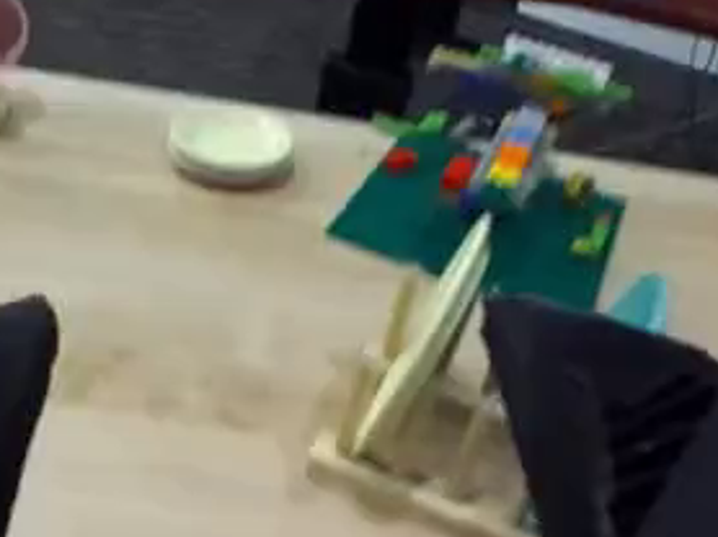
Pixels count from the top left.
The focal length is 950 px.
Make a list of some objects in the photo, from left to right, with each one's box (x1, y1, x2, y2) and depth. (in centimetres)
green lego baseplate: [328, 134, 625, 310], 59.4 cm
pale yellow plate: [346, 214, 491, 457], 35.2 cm
colorful lego model: [467, 106, 555, 209], 51.9 cm

